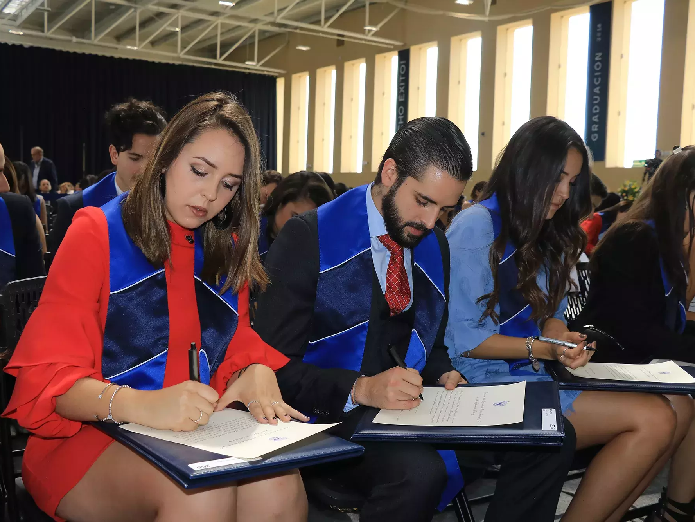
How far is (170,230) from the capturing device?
1.48 m

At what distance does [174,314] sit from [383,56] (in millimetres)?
13533

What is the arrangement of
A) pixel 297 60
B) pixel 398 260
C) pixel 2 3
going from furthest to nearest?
pixel 297 60 → pixel 2 3 → pixel 398 260

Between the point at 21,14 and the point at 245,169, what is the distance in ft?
48.1

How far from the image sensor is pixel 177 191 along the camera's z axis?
4.67 feet

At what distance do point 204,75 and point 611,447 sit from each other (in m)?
16.6

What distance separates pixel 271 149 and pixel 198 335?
16.8 metres

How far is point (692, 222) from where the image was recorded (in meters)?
2.40

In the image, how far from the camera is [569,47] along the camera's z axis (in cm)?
1078

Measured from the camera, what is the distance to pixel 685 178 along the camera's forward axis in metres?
2.37

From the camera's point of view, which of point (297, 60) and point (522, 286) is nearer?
point (522, 286)

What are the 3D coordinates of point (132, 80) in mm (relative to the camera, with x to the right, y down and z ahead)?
(-5036, -4232, 16237)

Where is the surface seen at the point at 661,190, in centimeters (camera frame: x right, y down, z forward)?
(109, -25, 238)

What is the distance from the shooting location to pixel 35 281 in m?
1.73

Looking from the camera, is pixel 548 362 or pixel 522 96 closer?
pixel 548 362

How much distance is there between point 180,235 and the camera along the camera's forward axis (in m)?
1.49

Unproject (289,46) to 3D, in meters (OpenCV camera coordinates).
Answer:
(-1.41, -5.23, 16.82)

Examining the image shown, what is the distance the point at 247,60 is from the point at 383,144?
17.1 feet

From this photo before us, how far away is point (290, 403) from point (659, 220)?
1.47m

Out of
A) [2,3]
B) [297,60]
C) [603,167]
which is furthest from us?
[297,60]

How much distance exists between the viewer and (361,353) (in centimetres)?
167

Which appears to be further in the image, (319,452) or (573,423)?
(573,423)

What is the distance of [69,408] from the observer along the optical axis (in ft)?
3.93
